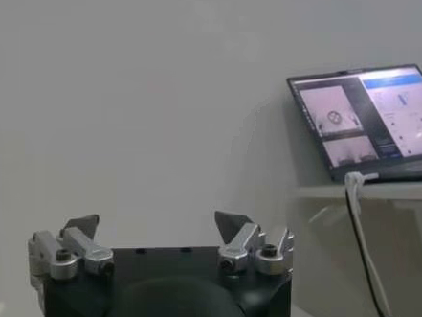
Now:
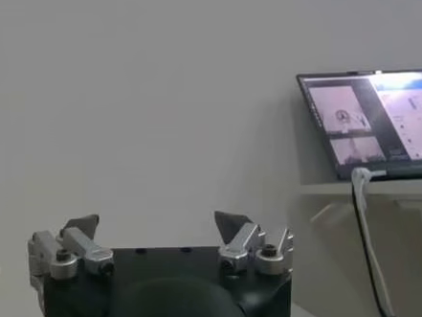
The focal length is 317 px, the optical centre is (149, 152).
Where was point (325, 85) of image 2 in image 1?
[316, 87]
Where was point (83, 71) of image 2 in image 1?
[75, 87]
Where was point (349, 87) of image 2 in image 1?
[340, 87]
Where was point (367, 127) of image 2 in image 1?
[359, 127]
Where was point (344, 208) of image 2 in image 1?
[339, 210]
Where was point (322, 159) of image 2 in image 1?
[316, 160]
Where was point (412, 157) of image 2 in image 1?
[404, 154]
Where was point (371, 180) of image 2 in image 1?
[364, 183]
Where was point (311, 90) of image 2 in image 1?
[302, 93]
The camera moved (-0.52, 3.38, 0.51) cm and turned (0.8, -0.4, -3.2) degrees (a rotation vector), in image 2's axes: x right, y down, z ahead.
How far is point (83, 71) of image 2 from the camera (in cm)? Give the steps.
Same point in image 1: (75, 87)
Lens distortion: small
Corrected for the turn = (75, 87) rotated by (-0.8, 0.4, 3.2) degrees = (81, 88)
Disparity in y = 88 - 71 = 17 px
Pixels from centre = 88 - 152 = -64 px
Depth = (focal length * move down - pixels from centre * move ahead) / disparity = (317 * 3.38 - (-64) * 0.51) / 17 = (1071.46 - (-32.64)) / 17 = 1104.1 / 17 = 64.9 cm
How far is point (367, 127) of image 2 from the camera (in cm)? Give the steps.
Same point in image 1: (359, 127)
Lens distortion: small
Corrected for the turn = (359, 127) rotated by (-0.8, 0.4, 3.2) degrees = (363, 143)
Disparity in y = 143 - 127 = 16 px
Pixels from centre = 143 - 152 = -9 px
Depth = (focal length * move down - pixels from centre * move ahead) / disparity = (317 * 3.38 - (-9) * 0.51) / 16 = (1071.46 - (-4.59)) / 16 = 1076.05 / 16 = 67.3 cm
